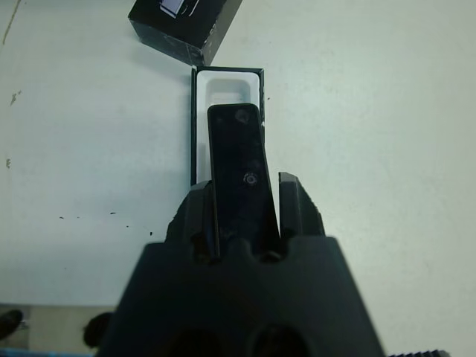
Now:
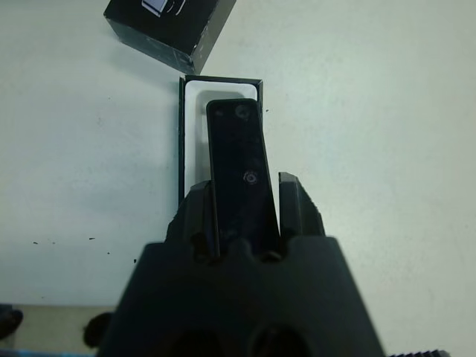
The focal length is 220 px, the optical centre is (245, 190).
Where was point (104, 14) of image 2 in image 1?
[128, 16]
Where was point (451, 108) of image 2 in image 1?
[441, 94]
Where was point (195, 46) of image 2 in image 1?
[205, 41]
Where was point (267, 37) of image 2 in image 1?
[268, 35]
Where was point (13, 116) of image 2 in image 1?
[46, 106]
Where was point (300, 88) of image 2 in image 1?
[298, 78]
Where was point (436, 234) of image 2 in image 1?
[433, 213]
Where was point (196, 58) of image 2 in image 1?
[206, 52]
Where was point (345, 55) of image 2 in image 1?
[339, 49]
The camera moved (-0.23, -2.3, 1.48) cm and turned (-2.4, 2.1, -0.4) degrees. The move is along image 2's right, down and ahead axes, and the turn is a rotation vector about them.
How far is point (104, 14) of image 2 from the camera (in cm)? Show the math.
Same point in image 1: (128, 16)
Lens distortion: too large to triangulate
Estimated depth ≈ 12.3 cm
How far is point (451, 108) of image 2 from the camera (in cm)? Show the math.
Same point in image 1: (441, 94)
Lens distortion: small
Without the rotation = (441, 94) rotated by (2.4, -2.1, 0.4) degrees = (431, 87)
Disparity in y = 87 - 108 = -21 px
Pixels from centre = 87 - 190 = -103 px
Depth = (focal length · move down - pixels from centre · move ahead) / disparity = (220 · (-2.3) - (-103) · 1.48) / (-21) = (-506 - (-152.44)) / (-21) = -353.56 / (-21) = 16.8 cm
